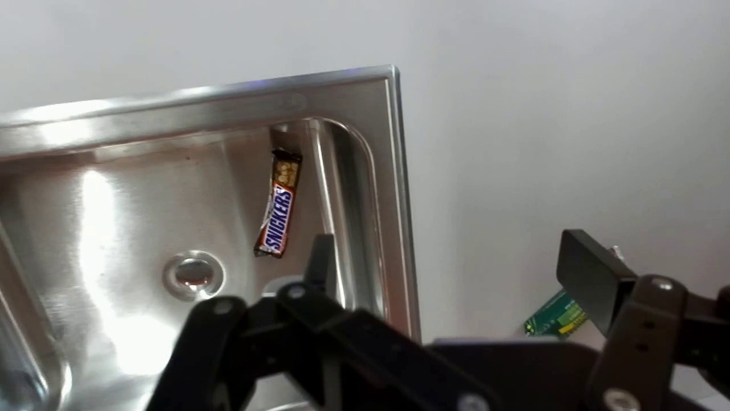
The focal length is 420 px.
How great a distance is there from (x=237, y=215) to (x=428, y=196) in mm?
225

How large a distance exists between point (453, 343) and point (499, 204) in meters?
0.34

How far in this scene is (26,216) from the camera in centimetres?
43.6

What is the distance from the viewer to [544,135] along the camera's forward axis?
1.295 feet

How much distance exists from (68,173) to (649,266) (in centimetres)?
63.4

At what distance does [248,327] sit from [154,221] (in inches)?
16.23

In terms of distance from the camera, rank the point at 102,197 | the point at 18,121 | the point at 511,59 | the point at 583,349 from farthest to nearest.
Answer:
1. the point at 102,197
2. the point at 511,59
3. the point at 18,121
4. the point at 583,349

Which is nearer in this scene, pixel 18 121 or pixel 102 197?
pixel 18 121

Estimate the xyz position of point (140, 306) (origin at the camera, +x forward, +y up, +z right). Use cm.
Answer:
(49.8, -11.9, -27.1)

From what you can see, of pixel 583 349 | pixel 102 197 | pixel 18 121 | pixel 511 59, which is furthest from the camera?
pixel 102 197

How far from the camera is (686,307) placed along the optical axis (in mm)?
108

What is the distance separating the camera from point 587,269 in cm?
13.9

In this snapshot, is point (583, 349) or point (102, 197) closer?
point (583, 349)

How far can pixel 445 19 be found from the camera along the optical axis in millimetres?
350

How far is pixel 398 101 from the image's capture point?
35.8 cm

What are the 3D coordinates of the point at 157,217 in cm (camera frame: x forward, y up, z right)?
(46.5, -1.2, -23.4)

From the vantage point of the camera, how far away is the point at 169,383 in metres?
0.08

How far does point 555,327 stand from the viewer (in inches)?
17.94

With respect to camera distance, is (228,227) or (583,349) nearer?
(583,349)

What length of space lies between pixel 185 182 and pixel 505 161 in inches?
13.24

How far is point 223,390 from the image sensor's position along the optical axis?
0.285ft

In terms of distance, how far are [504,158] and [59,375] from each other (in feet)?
1.81

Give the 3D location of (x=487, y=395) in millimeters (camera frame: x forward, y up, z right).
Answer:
(71, -32, 20)
